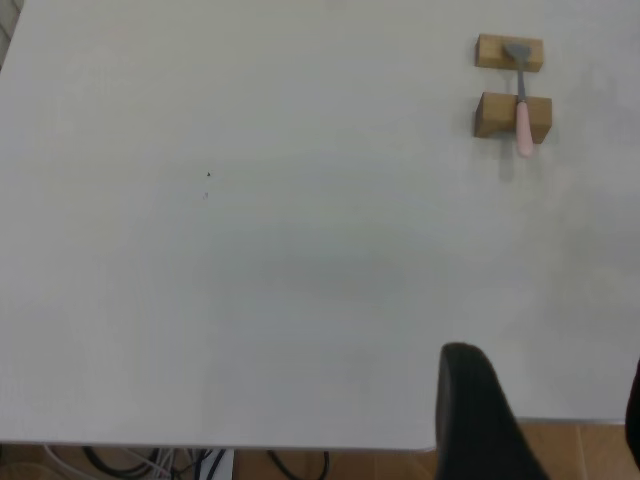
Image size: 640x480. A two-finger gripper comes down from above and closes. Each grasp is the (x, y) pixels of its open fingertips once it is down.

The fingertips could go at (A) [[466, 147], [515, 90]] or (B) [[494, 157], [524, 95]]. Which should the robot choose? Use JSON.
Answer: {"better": "A", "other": "slips"}

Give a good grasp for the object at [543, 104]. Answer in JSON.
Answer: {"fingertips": [[463, 120], [547, 152]]}

